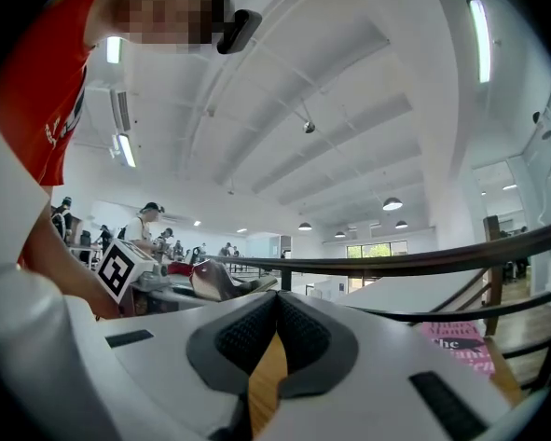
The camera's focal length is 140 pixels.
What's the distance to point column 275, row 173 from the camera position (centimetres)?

From the viewpoint of this photo, point column 275, row 173 is 445cm away.

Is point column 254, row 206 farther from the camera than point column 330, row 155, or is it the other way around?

Ranking point column 254, row 206 and point column 330, row 155 by depth, the farther comes out as point column 254, row 206.

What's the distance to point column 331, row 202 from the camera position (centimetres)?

Relative to the camera, point column 331, row 202 sits at a depth of 570cm.

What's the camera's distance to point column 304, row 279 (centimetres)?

In this image, the depth of point column 304, row 279 is roughly 723cm.

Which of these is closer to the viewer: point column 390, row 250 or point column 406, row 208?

Comparing how far point column 390, row 250 and point column 406, row 208 are from the camera, the nearer is point column 406, row 208.

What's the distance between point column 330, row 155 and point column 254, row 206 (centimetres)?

As the crow flies, point column 330, row 155 to point column 254, row 206 is 326cm.

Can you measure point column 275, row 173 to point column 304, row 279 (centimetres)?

Measured point to point, point column 275, row 173 and point column 304, row 279 are 568cm apart.

